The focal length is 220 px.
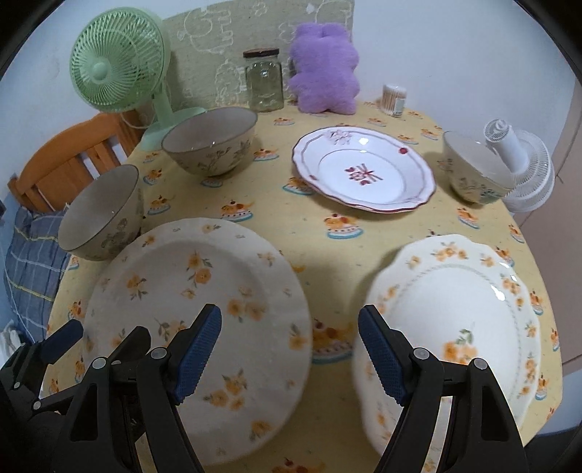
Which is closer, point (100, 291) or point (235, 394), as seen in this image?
point (235, 394)

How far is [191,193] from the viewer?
268 mm

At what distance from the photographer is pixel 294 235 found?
0.220 metres

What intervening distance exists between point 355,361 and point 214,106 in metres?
0.588

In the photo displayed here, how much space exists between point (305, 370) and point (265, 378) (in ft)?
0.083

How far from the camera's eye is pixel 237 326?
16.4 centimetres

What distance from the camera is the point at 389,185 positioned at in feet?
0.827

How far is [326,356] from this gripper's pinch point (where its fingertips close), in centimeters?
5.9

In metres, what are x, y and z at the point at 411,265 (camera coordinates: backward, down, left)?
(-0.165, 0.013, -0.101)

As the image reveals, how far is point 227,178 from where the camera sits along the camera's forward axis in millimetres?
280

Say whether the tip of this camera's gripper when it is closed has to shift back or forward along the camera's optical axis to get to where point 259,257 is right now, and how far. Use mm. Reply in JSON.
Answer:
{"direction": "forward", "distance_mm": 42}

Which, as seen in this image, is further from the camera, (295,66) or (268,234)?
(295,66)

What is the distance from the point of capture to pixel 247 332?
0.522 feet

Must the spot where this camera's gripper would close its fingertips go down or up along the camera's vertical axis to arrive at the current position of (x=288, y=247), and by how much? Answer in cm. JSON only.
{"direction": "up", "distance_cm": 3.8}

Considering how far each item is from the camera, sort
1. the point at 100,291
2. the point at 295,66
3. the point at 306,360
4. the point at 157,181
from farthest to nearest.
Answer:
the point at 295,66, the point at 157,181, the point at 100,291, the point at 306,360

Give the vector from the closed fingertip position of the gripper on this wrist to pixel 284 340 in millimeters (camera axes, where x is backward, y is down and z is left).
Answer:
(-6, 22, 4)

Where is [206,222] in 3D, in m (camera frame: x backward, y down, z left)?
(-0.192, -0.025, 0.075)

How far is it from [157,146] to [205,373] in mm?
410

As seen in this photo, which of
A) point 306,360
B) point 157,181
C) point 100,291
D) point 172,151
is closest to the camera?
point 306,360

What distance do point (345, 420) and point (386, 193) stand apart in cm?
23.8

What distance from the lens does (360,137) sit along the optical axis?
11.27 inches

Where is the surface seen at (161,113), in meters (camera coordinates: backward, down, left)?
(-0.347, -0.283, 0.266)

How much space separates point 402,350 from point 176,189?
30.9cm

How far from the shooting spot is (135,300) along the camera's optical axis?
0.562 feet

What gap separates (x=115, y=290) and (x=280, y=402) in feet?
0.567

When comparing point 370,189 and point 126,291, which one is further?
point 370,189

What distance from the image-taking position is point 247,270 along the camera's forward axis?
0.556ft
